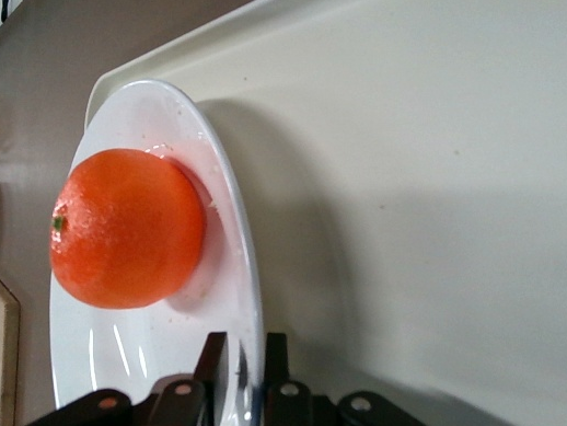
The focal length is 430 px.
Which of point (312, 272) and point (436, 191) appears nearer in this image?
point (436, 191)

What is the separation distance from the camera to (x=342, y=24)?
0.501 feet

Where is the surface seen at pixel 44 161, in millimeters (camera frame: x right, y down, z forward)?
(-253, -54, 440)

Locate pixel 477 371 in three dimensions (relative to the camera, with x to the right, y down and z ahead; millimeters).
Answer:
(52, 43, 115)

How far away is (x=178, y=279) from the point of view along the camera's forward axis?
191 millimetres

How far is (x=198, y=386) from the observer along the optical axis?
121 mm

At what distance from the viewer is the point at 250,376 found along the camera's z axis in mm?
128

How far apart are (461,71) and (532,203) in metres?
0.042

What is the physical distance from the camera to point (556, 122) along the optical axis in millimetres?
103

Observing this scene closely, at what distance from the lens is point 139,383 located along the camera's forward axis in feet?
0.779

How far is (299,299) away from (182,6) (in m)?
0.184

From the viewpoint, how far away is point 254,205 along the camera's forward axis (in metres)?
0.184

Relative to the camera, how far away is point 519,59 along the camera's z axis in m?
0.110

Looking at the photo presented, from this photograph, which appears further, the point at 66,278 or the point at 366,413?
the point at 66,278

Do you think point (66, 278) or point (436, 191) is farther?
point (66, 278)

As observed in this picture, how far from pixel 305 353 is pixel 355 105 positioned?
3.64 inches

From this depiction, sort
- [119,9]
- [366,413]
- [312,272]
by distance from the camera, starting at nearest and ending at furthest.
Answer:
1. [366,413]
2. [312,272]
3. [119,9]

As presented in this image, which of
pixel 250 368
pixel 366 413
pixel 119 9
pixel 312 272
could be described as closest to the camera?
pixel 366 413

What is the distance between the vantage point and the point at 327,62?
0.157 m

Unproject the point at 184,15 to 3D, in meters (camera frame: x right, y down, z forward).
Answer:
(-0.057, -0.113, 0.239)

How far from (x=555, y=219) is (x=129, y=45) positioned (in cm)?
28.5

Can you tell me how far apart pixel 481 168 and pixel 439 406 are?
69 millimetres

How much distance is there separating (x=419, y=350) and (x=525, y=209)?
51 mm
